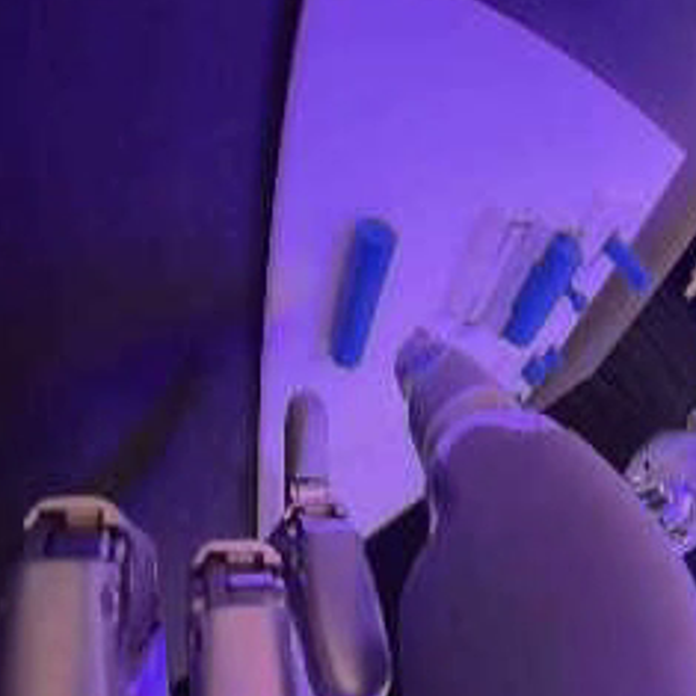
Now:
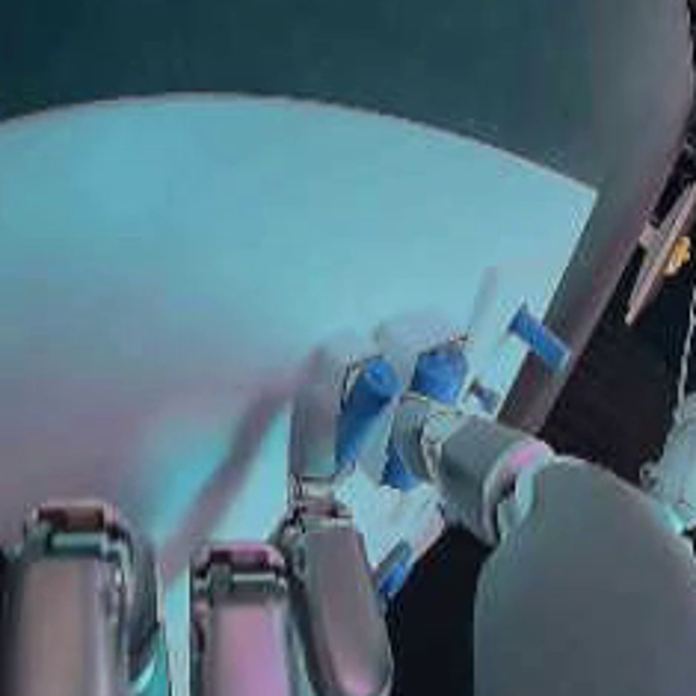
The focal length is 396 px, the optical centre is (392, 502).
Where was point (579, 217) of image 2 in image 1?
[666, 168]
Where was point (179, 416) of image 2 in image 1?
[406, 203]
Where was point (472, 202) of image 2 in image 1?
[601, 127]
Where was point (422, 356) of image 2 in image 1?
[557, 229]
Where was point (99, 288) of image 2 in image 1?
[402, 83]
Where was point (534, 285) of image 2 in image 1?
[627, 215]
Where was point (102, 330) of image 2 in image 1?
[393, 112]
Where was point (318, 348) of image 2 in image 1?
[490, 197]
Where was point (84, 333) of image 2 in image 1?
[384, 108]
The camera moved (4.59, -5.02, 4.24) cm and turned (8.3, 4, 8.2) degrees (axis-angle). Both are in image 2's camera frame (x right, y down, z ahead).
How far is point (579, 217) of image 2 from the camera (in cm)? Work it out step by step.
Same point in image 1: (666, 168)
Lens distortion: too large to triangulate
Depth by eye ≈ 26.8 cm
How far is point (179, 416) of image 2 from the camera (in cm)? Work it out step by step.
Same point in image 1: (406, 203)
Lens distortion: too large to triangulate
Depth by eye ≈ 10.5 cm
